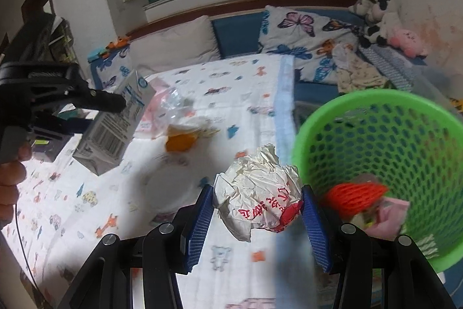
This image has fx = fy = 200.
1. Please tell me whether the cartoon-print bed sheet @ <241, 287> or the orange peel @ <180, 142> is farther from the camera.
The orange peel.
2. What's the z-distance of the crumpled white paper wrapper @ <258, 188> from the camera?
0.108 metres.
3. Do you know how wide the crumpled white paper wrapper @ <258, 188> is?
0.051 metres.
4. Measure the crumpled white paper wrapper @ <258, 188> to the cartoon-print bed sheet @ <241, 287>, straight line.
0.114 metres.
